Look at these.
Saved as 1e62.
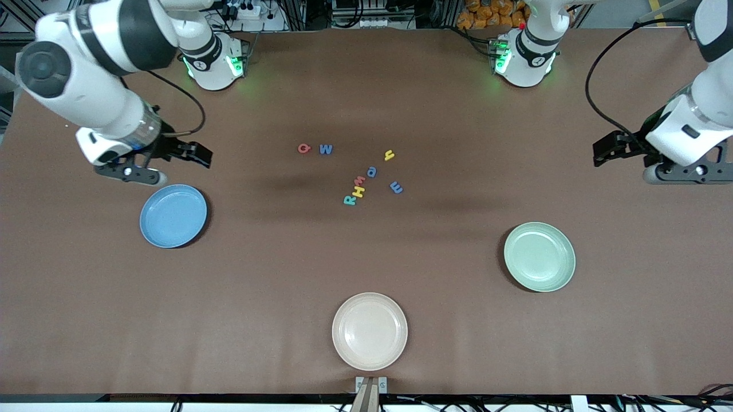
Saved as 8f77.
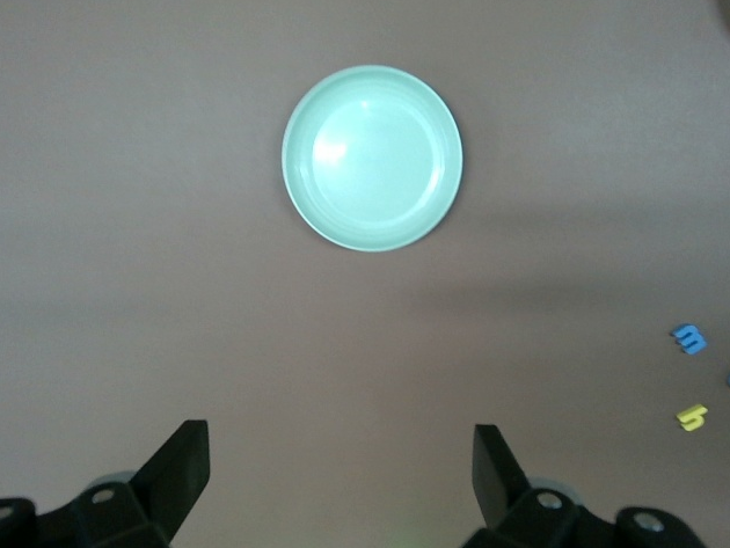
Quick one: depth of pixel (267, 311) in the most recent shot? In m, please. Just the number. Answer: 0.568
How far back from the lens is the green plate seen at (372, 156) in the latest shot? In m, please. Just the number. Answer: 0.517
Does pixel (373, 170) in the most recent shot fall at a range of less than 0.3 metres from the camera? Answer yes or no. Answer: No.
